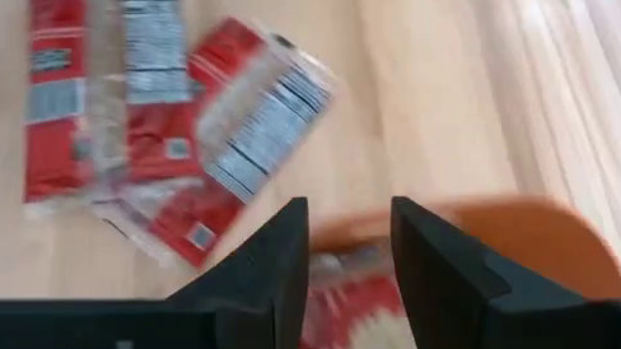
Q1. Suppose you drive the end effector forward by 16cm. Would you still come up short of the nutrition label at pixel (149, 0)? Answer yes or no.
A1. Yes.

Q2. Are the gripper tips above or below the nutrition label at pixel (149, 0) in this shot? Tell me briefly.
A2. In the shot, the gripper tips are below the nutrition label at pixel (149, 0).

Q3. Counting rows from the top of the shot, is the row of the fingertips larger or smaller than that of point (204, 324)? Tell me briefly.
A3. The row number is smaller for the fingertips.

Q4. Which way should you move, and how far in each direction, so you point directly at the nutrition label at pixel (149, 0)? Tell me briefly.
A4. 13.6cm to the left and 4.6cm up, roughly.

